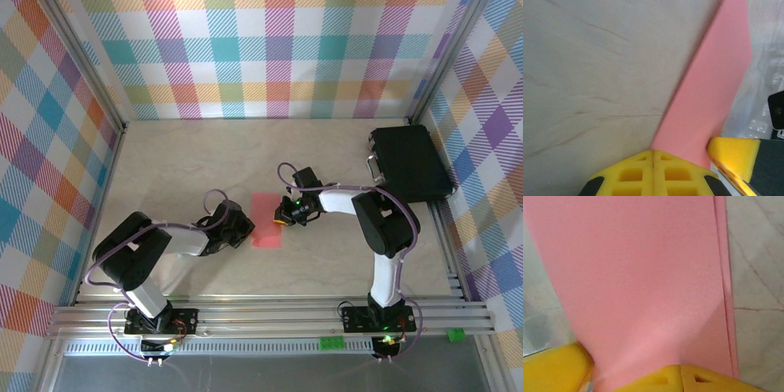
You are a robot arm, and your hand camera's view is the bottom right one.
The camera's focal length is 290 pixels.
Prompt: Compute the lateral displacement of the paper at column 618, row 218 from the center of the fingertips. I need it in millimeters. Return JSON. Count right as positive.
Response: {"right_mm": -17}

